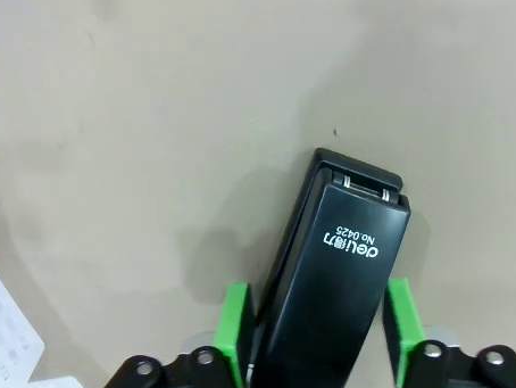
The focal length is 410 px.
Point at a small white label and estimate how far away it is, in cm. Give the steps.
Location: (348, 240)
Endpoints: (326, 233), (378, 249)
Size in the image = √((378 − 326)² + (249 − 233)²) = 54 px
Actual size ≈ 1.6 cm
Distance = focal length × actual size ÷ size in the image = 410 × 1.6 ÷ 54 = 12.1 cm
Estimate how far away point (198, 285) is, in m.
0.162
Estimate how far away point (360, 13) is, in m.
0.125
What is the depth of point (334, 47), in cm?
13.0
